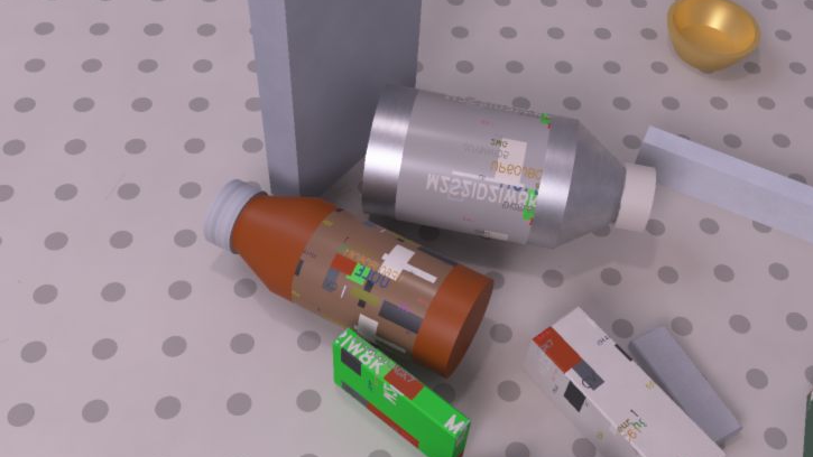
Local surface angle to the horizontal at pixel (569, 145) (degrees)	6
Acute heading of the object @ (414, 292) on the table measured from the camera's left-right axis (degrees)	29
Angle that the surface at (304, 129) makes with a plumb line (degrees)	0
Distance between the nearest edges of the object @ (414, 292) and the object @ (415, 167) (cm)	0.8
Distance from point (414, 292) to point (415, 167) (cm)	5.9
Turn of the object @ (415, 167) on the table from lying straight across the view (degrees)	12
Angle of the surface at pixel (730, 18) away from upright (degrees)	25
